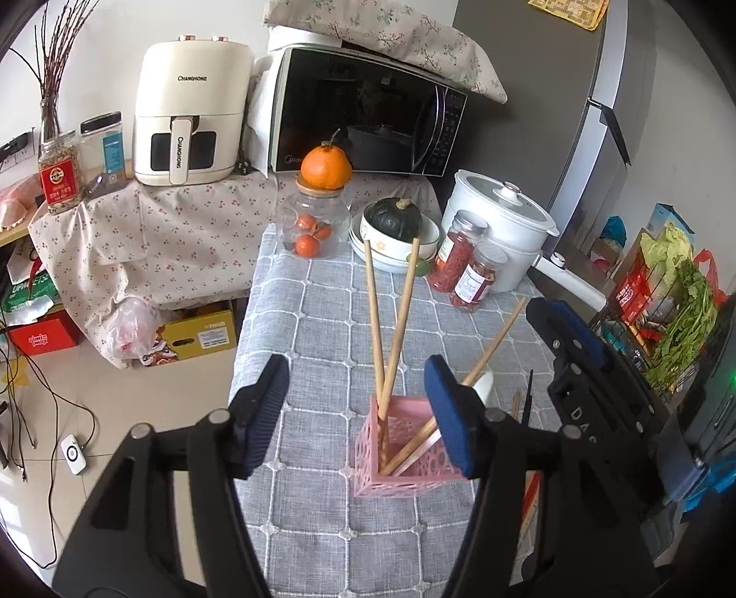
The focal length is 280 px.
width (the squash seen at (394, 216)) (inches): 4.1
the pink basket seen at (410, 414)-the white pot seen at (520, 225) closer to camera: pink basket
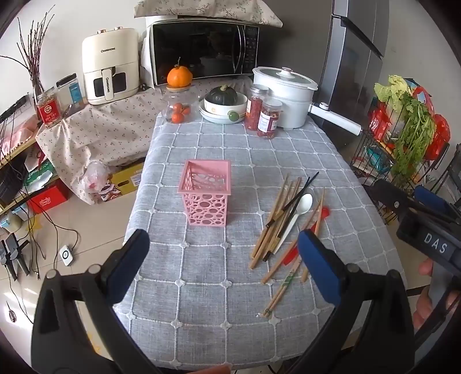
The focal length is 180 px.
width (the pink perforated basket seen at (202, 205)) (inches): 3.0
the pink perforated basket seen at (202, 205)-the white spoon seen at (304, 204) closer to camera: pink perforated basket
